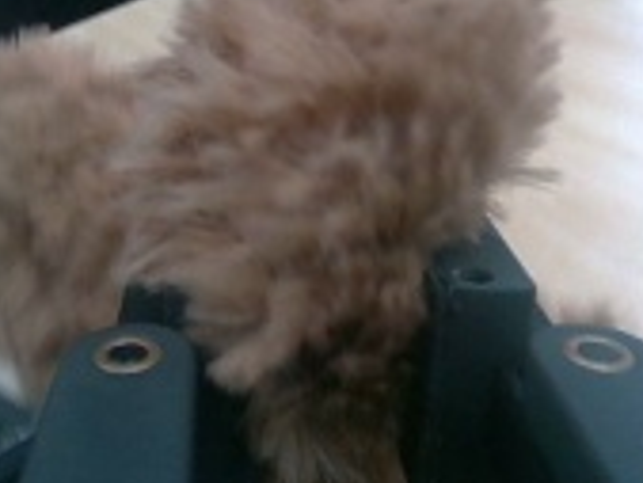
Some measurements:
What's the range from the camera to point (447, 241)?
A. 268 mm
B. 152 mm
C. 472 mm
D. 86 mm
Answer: D
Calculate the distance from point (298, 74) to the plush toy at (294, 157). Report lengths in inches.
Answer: 0.3 in
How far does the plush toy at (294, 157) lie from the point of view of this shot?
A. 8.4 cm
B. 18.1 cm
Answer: A
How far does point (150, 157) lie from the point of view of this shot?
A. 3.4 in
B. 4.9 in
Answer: A
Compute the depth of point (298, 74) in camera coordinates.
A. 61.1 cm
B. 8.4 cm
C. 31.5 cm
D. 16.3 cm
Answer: B
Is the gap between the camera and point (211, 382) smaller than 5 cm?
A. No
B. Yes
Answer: A
